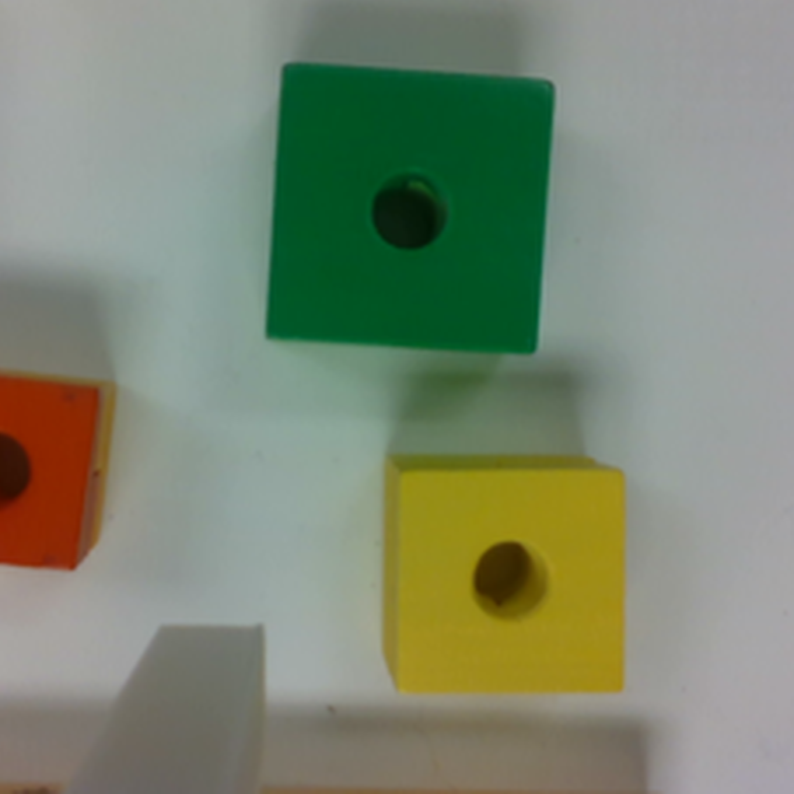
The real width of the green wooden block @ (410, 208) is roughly 5.7 cm.
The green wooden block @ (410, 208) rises 3.1 cm from the table.
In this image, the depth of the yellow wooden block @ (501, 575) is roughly 25.3 cm.
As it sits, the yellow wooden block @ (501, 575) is 3.0 cm tall.
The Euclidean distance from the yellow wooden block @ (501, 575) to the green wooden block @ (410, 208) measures 8.9 cm.
